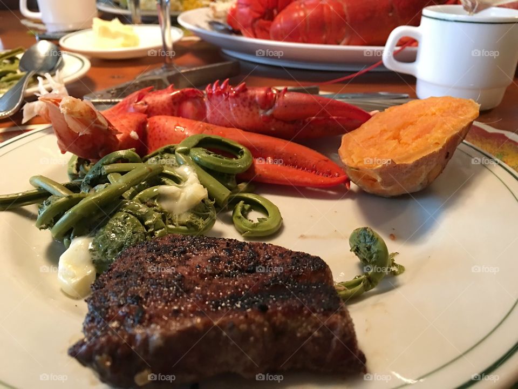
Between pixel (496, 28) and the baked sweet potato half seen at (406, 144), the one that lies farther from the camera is pixel (496, 28).
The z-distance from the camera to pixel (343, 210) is 32 cm.
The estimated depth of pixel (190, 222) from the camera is 29 cm.
